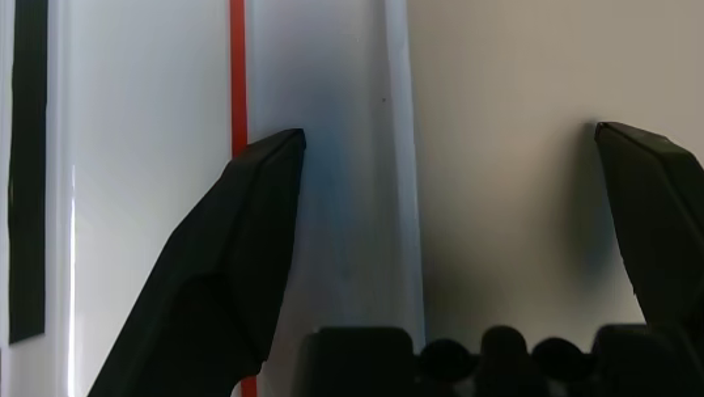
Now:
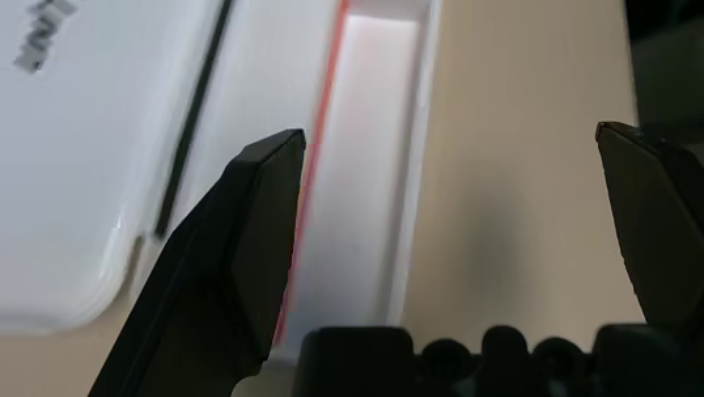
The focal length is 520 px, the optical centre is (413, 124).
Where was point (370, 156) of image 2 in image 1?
hidden
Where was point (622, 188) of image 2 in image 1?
on the gripper
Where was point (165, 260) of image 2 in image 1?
on the gripper
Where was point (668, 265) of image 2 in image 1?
on the gripper
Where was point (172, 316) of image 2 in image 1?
on the gripper
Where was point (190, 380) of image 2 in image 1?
on the gripper
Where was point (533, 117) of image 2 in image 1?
out of view
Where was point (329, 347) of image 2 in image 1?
on the gripper
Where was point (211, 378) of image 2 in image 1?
on the gripper
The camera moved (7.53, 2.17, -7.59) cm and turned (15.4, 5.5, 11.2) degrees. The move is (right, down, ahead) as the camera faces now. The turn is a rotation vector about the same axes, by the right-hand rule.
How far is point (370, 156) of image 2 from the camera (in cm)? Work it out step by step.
Same point in image 1: hidden, so can't triangulate
Estimated depth: about 19.7 cm
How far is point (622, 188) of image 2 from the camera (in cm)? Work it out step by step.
Same point in image 1: it moves with the camera, so can't triangulate
Estimated depth: about 10.9 cm
